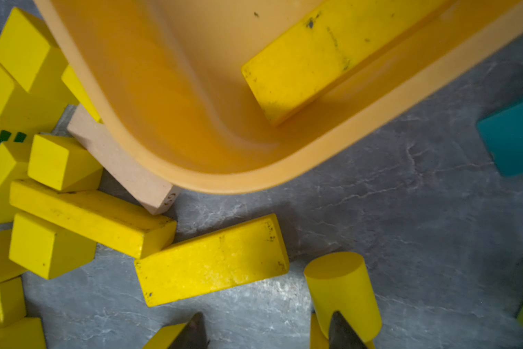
- Pushing it away from the image centre, which direction does the yellow-orange oval plastic tub at [156, 52] go: right or left?
- Left.
- If the image were rotated by 180 degrees, would the long yellow bar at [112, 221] lie to the left or right of the yellow cylinder at [337, 275]?
- Right.
- Is it true that the part of the yellow-orange oval plastic tub at [156, 52] is anywhere but the right half of the image?
- Yes.
- In a left-right flipped copy of this picture, which side would the long yellow bar be on relative to the yellow cylinder at [337, 275], right or left?
- Right.
- Left or right: which direction should I push the yellow cube at [48, 249] to close its gap with the photo's centre line?
- Right.
